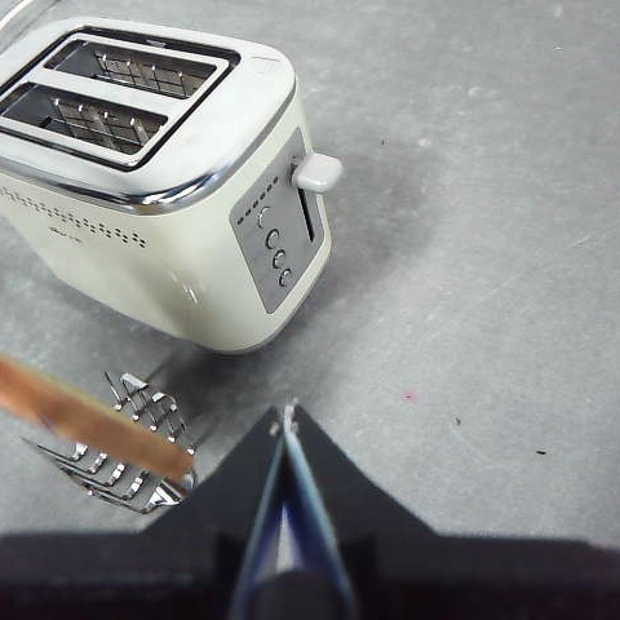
To grab the toaster located at (x=159, y=195), do I steer left or right?
left

To grab the lever located at (x=317, y=171), do I steer left or right?
right

To grab the rack located at (x=137, y=486), do I steer left or right?
left

Looking at the wrist camera feed, what's the up/down separation between the toaster located at (x=159, y=195) and the gripper's pointing line? Answer in centimetres. Digits only. Count down as positive.
-1.5

quick one: wrist camera frame, up or down for the fingers to point at the rack located at (x=137, y=486)
down

